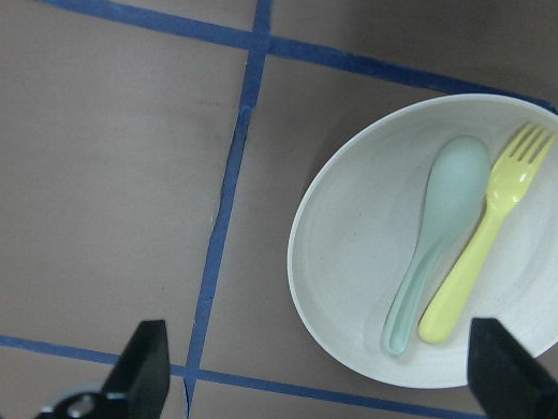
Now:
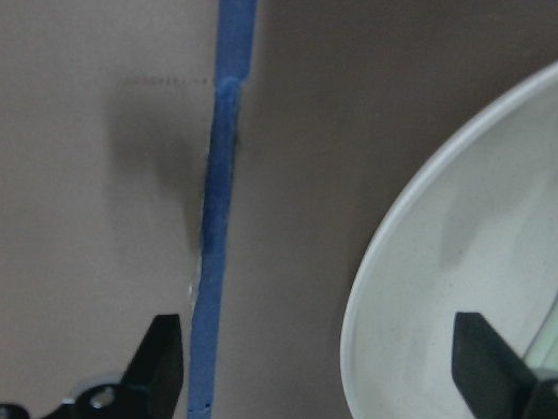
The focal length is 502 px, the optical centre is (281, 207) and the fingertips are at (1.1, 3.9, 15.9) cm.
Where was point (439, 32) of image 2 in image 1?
[347, 94]
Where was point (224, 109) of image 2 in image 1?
[242, 121]
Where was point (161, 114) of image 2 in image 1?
[211, 120]
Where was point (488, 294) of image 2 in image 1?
[376, 242]
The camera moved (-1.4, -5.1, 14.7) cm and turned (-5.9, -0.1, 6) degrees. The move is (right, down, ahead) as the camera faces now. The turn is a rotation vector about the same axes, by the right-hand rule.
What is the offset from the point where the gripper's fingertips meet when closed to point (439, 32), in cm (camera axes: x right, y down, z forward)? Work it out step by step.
Match in image 1: (347, 94)
Lens distortion: small
Corrected for the turn = (347, 94) rotated by (5.9, 0.1, -6) degrees = (335, 32)
Parallax in x = 335 − 439 = -104 px
Pixels from centre = 335 − 281 = 54 px
Depth = (focal length × move right − pixels from centre × move ahead) ÷ parallax = (502 × (-1.4) − 54 × 14.7) ÷ (-104) = (-702.8 − 793.8) ÷ (-104) = -1496.6 ÷ (-104) = 14.4 cm
Right of the camera = (x − centre x) × depth ÷ focal length = (439 − 281) × 14.4 ÷ 502 = 4.5 cm
Down from the camera = (y − centre y) × depth ÷ focal length = (32 − 207) × 14.4 ÷ 502 = -5.0 cm
Offset = (right, down, depth) − fingertips = (4.5, -5.0, 14.4) − (1.1, 3.9, 15.9) = (3.4, -8.9, -1.5) cm
Is that point where the fingertips would close? no
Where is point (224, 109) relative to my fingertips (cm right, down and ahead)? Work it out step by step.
Match in image 1: (242, 121)
Lens distortion: small
Corrected for the turn = (242, 121) rotated by (5.9, 0.1, -6) degrees = (230, 71)
Parallax in y = 71 − 109 = -38 px
Pixels from centre = 71 − 207 = -136 px
Depth = (focal length × move down − pixels from centre × move ahead) ÷ parallax = (502 × (-5.1) − (-136) × 14.7) ÷ (-38) = (-2560.2 − (-1999.2)) ÷ (-38) = -561 ÷ (-38) = 14.8 cm
Right of the camera = (x − centre x) × depth ÷ focal length = (224 − 281) × 14.8 ÷ 502 = -1.7 cm
Down from the camera = (y − centre y) × depth ÷ focal length = (109 − 207) × 14.8 ÷ 502 = -2.9 cm
Offset = (right, down, depth) − fingertips = (-1.7, -2.9, 14.8) − (1.1, 3.9, 15.9) = (-2.8, -6.8, -1.1) cm
Is that point where the fingertips would close? no
